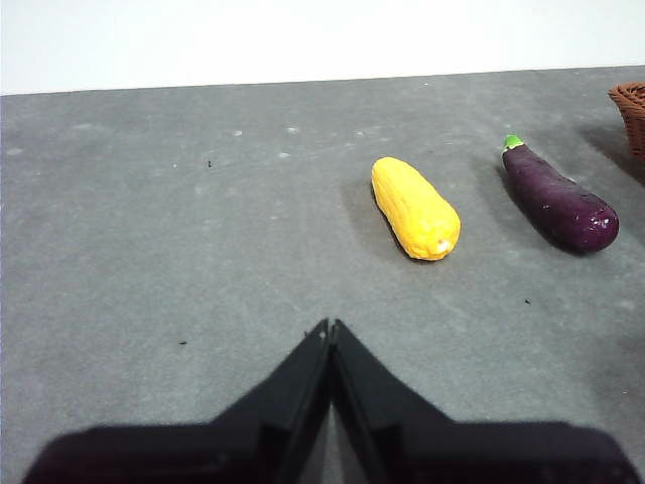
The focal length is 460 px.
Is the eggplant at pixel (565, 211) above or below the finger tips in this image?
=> Above.
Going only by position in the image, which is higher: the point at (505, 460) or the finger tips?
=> The finger tips.
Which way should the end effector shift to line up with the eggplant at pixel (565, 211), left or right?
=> Right.
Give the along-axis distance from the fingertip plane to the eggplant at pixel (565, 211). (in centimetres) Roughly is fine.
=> Approximately 21cm.
